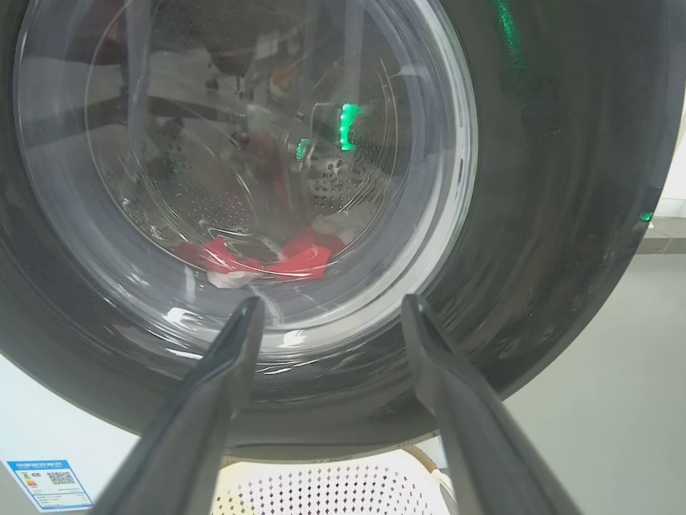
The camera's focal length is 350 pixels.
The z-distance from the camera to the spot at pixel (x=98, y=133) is 280 millimeters.
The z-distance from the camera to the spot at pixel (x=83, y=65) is 249 millimeters.
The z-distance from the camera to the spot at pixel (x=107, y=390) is 291 millimeters.
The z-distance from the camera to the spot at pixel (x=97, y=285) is 303 millimeters.
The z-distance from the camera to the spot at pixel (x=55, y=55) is 236 millimeters.
